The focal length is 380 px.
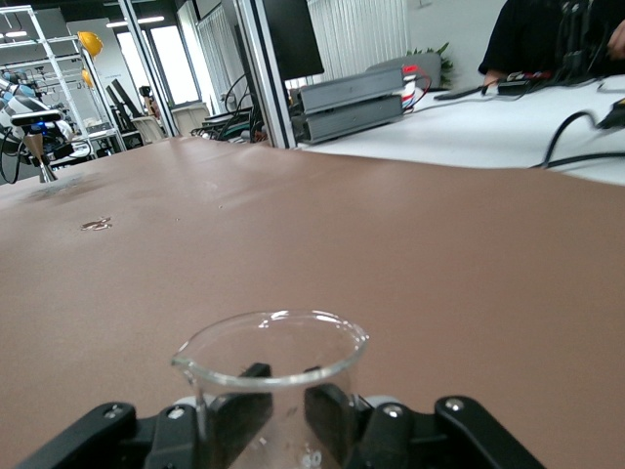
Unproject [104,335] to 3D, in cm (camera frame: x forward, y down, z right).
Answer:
(26.8, 7.1, -15.0)

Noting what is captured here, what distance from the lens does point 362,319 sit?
22.1 cm

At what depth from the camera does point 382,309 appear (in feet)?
0.746

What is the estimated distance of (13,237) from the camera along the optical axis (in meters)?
0.605

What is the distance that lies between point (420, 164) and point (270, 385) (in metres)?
0.428

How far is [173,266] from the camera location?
0.356 meters

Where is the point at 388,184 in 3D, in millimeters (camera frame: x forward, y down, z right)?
(438, -60, 85)

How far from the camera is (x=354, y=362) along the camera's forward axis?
125 mm

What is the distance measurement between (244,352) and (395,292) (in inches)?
4.51

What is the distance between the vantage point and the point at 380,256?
0.286m

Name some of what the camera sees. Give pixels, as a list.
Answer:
- small clear glass cup [269,366]

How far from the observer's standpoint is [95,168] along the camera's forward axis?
1.287 m

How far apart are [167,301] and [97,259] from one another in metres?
0.182

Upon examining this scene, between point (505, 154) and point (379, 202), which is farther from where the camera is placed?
point (505, 154)

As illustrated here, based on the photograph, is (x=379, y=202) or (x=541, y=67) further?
(x=541, y=67)

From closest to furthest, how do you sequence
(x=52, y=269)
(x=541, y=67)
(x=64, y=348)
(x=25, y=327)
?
(x=64, y=348)
(x=25, y=327)
(x=52, y=269)
(x=541, y=67)

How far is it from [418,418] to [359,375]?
0.253 ft

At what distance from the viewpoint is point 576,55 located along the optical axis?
2.770 ft
